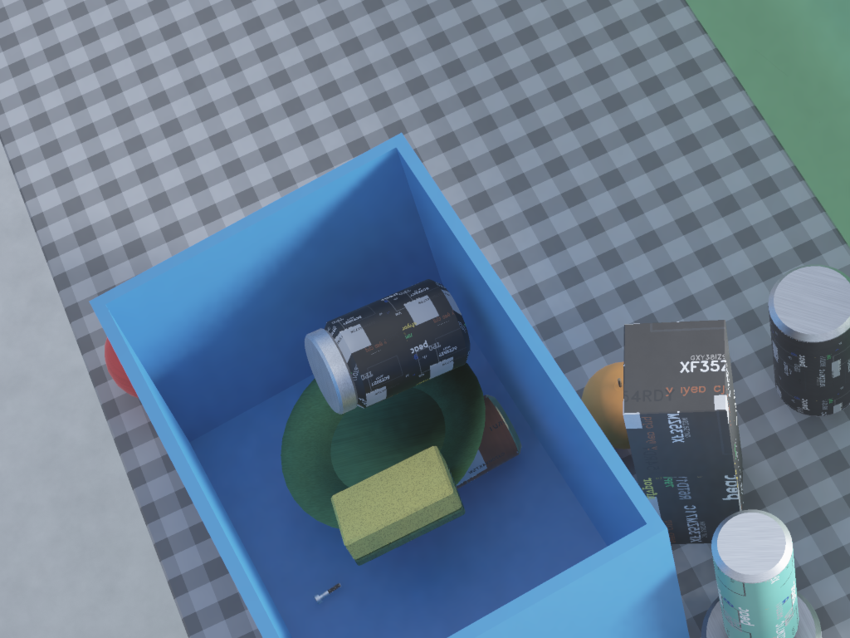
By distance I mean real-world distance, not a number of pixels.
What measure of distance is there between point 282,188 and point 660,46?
351 millimetres

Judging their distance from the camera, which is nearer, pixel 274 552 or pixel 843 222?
pixel 274 552

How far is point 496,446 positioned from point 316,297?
0.18 m

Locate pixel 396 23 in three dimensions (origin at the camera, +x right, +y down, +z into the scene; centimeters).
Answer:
(-2.6, -26.7, 186.8)

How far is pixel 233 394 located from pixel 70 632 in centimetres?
112.3

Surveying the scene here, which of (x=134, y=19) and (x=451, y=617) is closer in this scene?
(x=451, y=617)

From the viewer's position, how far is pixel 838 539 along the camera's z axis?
1534 mm

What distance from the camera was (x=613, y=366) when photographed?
5.181 feet

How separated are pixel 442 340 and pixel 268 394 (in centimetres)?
21.8

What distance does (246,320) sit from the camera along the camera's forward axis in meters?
1.59

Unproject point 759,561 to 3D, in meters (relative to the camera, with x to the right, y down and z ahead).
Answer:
(0.219, 0.159, 1.354)

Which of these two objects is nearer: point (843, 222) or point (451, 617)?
point (451, 617)

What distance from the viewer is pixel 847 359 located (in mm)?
1524

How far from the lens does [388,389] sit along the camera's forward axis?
4.989 feet

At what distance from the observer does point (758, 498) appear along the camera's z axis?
156.3cm

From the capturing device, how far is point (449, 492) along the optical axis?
1.47 metres

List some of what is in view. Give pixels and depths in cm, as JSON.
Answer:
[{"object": "sponge", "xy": [397, 505], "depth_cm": 148.6}, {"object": "jar", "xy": [388, 346], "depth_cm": 150.9}]

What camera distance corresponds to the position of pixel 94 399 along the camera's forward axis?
2.86m
